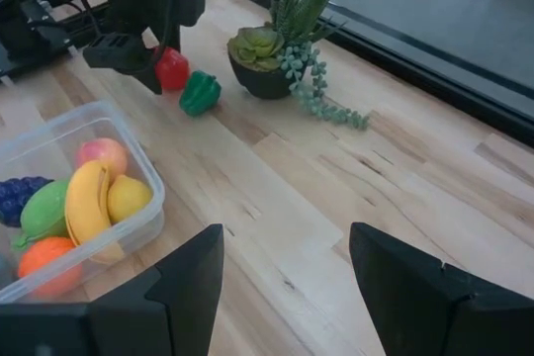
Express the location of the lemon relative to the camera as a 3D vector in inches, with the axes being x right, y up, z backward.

(-4.7, -0.6, -11.9)

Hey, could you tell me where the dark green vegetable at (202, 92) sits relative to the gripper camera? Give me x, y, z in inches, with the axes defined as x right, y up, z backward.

(-2.6, 4.2, -15.4)

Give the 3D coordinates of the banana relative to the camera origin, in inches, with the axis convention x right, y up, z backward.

(-5.8, -1.4, -11.0)

